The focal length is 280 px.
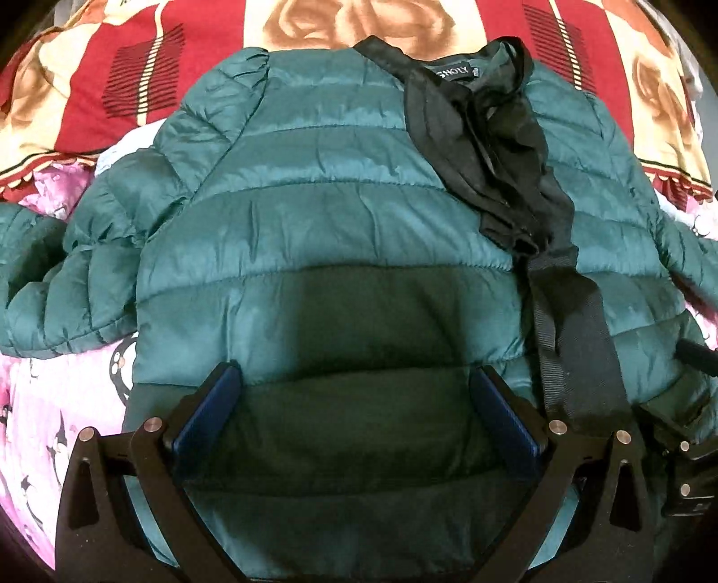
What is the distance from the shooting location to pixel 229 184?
5.54 inches

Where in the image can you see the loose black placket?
(570,340)

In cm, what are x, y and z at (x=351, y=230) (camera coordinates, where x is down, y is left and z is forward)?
(-3.1, 0.2, 13.1)

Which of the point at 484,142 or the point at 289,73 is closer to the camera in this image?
the point at 484,142

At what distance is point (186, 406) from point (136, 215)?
0.442 ft

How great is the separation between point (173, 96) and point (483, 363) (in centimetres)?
38.1

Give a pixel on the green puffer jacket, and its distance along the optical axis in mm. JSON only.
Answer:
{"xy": [313, 215], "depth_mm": 133}

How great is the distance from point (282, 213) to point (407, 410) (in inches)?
4.27

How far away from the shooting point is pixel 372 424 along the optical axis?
9.8 cm

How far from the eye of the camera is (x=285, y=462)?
0.088 metres

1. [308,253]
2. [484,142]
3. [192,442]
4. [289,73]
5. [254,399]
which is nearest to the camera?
[192,442]

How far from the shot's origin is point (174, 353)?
106 mm

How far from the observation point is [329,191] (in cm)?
14.0

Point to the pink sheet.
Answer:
(40, 412)

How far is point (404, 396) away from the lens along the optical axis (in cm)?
10.4

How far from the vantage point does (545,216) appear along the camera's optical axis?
138 mm

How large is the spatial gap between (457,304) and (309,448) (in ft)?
0.285

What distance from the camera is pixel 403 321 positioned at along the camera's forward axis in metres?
0.115

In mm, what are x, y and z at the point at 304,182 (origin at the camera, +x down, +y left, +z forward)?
(-62, 29, 144)

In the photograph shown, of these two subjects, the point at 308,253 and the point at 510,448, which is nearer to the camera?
the point at 510,448
